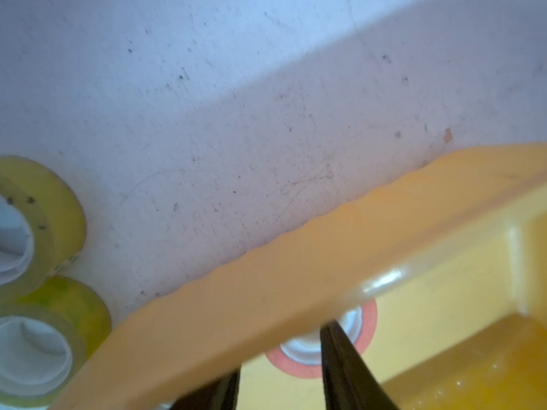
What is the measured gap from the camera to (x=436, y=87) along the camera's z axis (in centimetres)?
10.0

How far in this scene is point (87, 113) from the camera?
8.9cm

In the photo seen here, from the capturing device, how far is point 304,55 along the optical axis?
0.091 metres

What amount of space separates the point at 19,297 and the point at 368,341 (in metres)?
0.157

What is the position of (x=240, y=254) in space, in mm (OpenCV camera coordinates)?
(-15, 22, 110)

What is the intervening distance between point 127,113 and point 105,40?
2.4 centimetres

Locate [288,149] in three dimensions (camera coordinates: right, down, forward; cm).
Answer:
(0.7, -2.3, 10.0)

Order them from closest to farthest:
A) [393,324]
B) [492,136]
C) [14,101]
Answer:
[14,101], [492,136], [393,324]

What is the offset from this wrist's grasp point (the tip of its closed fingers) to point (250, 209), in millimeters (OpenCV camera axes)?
(-13, -48, 9)

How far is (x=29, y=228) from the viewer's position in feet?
0.268

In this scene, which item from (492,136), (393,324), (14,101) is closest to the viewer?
(14,101)

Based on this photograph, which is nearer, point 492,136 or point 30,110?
point 30,110

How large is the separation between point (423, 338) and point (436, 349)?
0.55 inches

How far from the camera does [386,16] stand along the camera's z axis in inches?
3.56

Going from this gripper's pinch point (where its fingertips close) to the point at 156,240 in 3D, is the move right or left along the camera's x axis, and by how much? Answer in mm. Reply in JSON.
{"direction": "left", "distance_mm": 55}

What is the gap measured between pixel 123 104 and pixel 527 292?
0.232m

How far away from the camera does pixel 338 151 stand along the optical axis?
10.2cm

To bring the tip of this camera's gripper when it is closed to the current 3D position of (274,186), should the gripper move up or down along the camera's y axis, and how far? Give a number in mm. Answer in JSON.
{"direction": "up", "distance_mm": 57}

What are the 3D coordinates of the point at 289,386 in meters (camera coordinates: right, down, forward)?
(0.009, 0.097, 0.132)

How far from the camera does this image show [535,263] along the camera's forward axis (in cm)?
12.9

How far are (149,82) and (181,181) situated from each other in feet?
0.120

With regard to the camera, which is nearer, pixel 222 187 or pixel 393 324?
pixel 222 187

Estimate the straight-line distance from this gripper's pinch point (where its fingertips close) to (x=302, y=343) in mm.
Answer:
38

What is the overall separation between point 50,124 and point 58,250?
0.146 feet

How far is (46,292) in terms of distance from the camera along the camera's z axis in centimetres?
9.5

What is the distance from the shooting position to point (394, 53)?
0.309ft
